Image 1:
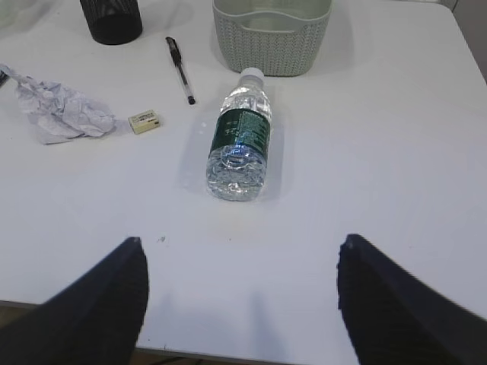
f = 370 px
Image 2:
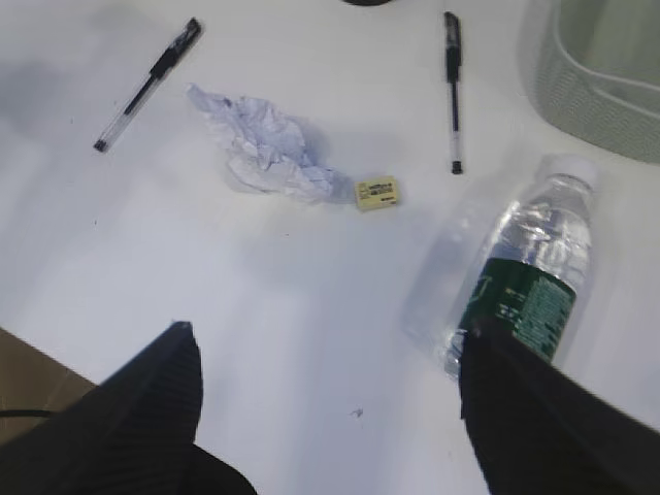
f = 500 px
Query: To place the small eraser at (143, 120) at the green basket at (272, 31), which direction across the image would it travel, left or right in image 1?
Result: right
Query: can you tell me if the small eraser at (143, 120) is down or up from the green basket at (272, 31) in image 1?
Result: down
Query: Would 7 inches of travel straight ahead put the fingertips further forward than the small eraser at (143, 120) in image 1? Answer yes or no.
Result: no
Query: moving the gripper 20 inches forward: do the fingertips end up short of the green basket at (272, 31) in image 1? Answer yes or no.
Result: no
